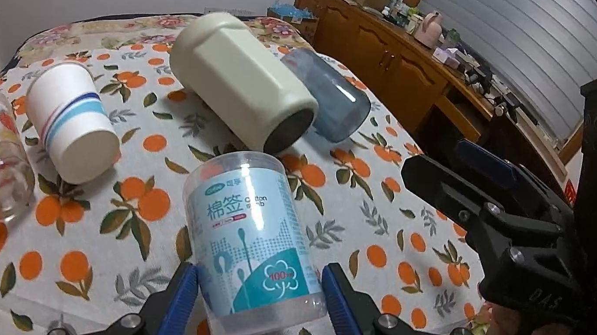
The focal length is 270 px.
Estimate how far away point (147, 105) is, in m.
0.241
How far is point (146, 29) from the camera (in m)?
0.923
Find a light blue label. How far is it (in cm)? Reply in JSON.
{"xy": [251, 253], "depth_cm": 10.4}
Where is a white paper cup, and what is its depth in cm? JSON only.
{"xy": [66, 113], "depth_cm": 13.9}
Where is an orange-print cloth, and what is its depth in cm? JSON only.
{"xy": [83, 259], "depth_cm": 14.3}
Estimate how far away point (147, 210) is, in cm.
17.8
